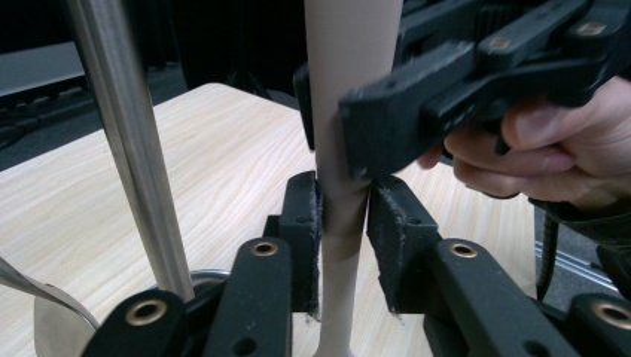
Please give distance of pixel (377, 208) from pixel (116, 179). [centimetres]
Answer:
41.2cm.
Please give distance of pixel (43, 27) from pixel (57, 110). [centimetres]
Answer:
50.2cm.
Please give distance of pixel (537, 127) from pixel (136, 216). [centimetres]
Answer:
17.4cm.
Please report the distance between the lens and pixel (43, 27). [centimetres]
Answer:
135.2cm.
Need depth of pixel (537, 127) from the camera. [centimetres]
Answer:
12.1cm.
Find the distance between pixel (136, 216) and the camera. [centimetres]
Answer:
15.0cm.
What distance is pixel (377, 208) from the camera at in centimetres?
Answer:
8.9cm.
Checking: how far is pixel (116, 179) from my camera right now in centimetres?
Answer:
40.3cm.
